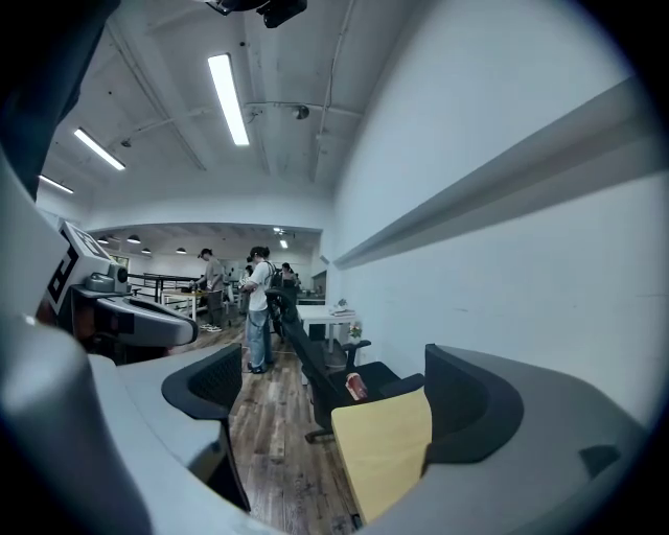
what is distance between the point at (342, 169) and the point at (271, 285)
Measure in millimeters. 2147 millimeters
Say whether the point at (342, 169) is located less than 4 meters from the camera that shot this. Yes
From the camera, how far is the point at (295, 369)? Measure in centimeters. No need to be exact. 170 centimeters
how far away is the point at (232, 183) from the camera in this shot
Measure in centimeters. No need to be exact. 259 centimeters
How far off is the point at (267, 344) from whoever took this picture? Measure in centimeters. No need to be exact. 175 centimeters
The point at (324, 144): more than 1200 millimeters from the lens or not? Yes
